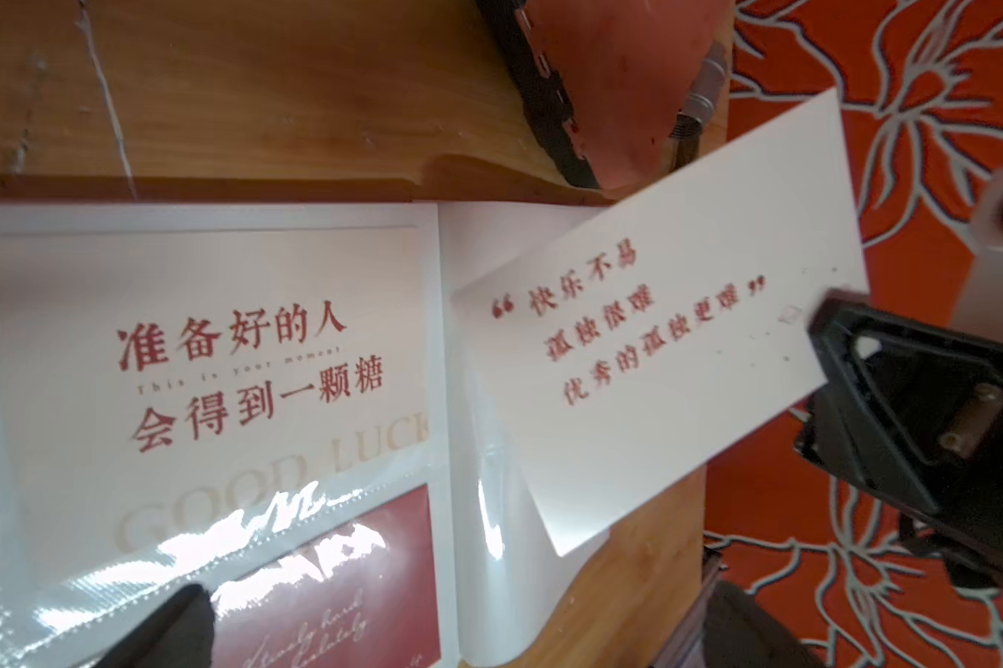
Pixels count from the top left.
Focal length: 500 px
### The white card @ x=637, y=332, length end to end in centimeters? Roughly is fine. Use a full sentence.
At full length, the white card @ x=637, y=332 measures close to 15 cm.

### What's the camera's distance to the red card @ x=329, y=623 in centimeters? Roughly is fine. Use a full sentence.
The camera is separated from the red card @ x=329, y=623 by 21 cm.

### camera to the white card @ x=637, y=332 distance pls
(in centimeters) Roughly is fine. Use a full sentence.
From the viewpoint of this photo, the white card @ x=637, y=332 is 17 cm away.

